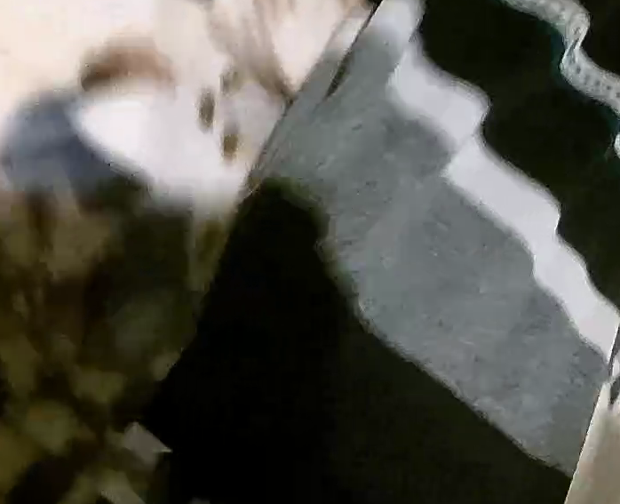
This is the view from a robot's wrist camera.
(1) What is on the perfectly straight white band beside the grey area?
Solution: The white band beside the grey area is wavy, not straight.
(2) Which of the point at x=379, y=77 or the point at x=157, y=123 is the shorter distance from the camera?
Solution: the point at x=157, y=123
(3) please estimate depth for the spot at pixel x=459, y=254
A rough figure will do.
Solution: 0.18 meters
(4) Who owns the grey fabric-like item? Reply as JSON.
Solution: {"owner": null, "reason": "can't tell from the photo"}
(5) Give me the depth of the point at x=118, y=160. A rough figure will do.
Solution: 0.12 meters
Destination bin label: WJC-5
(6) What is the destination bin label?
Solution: The destination bin label is WJC-5.
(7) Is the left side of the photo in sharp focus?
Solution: No, it's blurry.
